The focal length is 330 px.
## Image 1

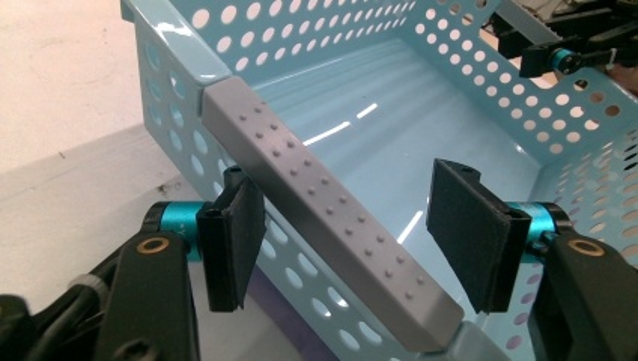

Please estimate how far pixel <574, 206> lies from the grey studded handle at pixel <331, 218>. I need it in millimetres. 229
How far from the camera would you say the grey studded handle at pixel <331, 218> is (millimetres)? 75
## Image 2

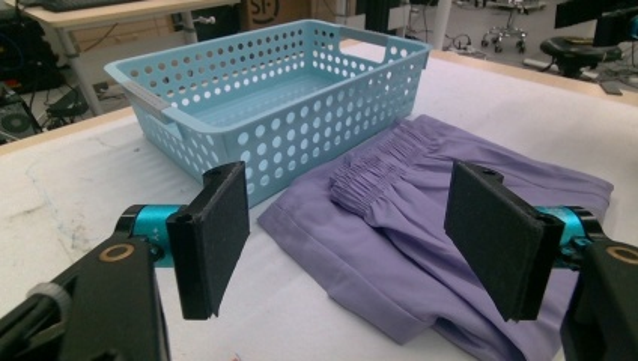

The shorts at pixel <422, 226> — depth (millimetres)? 230
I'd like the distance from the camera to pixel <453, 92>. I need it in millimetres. 485
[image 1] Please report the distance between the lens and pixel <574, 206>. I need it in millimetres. 224
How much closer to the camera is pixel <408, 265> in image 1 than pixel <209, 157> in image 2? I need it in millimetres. 177
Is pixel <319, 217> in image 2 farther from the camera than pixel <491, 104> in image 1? No
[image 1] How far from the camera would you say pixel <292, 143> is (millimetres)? 84
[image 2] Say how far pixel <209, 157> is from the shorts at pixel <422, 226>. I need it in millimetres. 166
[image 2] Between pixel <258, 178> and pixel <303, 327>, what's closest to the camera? pixel <303, 327>
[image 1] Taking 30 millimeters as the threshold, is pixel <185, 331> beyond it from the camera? Yes
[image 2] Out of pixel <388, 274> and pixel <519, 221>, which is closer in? pixel <519, 221>
